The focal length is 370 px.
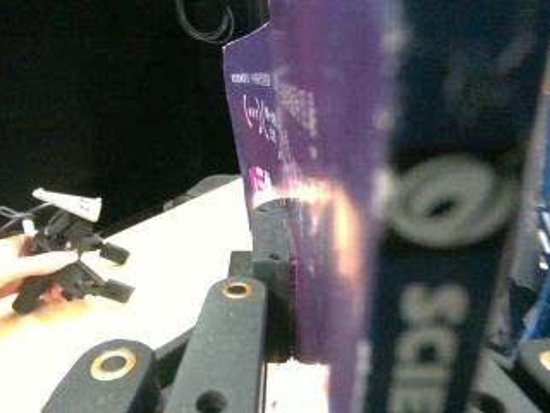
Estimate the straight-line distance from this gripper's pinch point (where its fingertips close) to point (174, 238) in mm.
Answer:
516

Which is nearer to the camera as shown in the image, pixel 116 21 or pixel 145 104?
pixel 116 21

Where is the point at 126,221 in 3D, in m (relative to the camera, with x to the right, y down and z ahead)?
(-0.665, 0.065, 1.645)

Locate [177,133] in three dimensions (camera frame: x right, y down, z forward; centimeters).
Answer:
(-44.1, -33.1, 167.8)

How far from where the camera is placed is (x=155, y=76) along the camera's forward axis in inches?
58.87

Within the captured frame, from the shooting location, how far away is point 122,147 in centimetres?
150.1

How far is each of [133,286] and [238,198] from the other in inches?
10.63

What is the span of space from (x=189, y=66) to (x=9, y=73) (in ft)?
2.23

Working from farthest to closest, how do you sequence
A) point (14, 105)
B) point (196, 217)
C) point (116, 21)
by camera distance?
point (116, 21) > point (14, 105) > point (196, 217)

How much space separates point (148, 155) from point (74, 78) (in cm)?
42.8

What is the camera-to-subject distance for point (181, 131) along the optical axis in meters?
1.69

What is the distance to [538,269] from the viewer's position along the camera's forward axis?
379mm

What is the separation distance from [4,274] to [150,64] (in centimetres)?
125.5

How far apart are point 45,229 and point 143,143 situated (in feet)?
3.99

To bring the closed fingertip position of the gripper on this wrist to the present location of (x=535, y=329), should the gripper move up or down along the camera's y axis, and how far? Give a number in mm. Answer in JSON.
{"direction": "down", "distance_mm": 81}

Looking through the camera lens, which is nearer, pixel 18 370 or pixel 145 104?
pixel 18 370

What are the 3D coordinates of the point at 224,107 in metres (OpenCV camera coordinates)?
(-0.244, -0.474, 1.782)

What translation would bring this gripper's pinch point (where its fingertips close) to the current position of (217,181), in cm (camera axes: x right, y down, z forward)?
(-31.0, -14.0, 184.6)

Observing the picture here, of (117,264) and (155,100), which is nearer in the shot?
(117,264)

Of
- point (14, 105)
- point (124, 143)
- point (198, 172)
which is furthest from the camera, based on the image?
point (198, 172)

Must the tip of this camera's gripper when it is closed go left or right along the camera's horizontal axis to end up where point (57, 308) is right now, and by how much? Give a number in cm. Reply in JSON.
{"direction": "left", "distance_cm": 28.7}

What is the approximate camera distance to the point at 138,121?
1.51m

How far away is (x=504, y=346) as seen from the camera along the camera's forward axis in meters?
0.34

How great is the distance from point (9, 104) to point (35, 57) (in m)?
0.17

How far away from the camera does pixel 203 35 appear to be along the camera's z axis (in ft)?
5.08

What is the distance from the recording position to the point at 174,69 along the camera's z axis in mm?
1547

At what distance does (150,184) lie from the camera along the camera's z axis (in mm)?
1672
